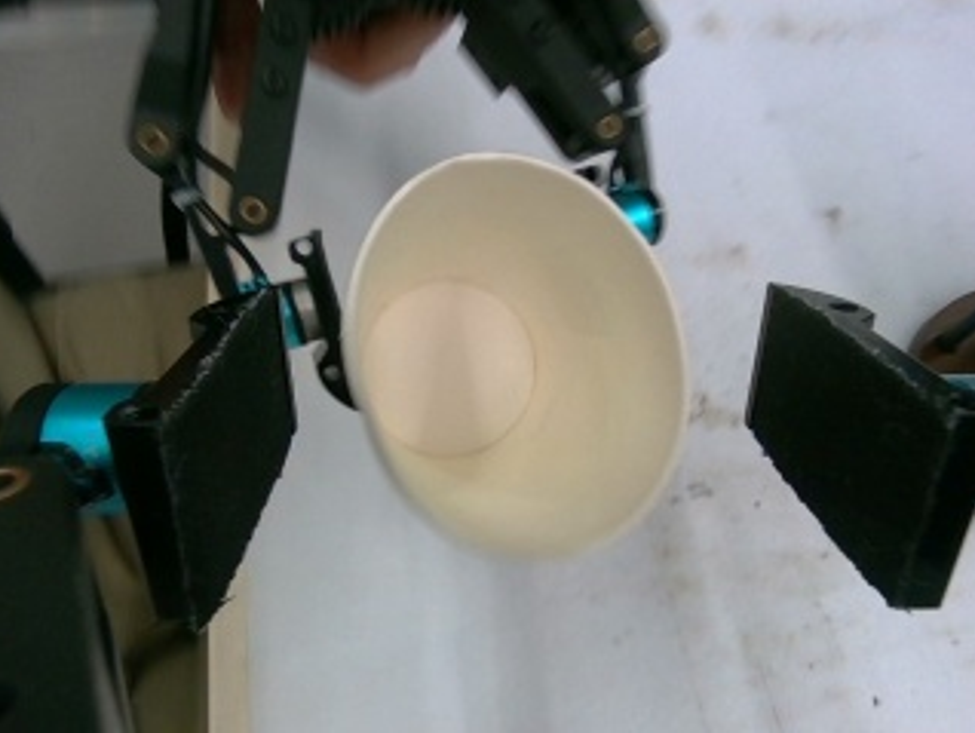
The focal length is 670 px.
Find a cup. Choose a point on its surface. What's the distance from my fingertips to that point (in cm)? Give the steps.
Where the fingertips would meet: pixel (520, 403), depth ≈ 11.2 cm
Cup: pixel (516, 357), depth ≈ 16.8 cm
Ahead = object depth - fingertip depth = 16.8 - 11.2 = 5.6 cm
Right of the fingertips ≈ 0.3 cm
Down from the fingertips ≈ -0.8 cm
Total distance = √(ahead² + right² + down²) = √(5.6² + 0.3² + (-0.8)²) = 5.7 cm
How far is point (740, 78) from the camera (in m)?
0.331
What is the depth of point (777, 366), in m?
0.106
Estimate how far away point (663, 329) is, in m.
0.139
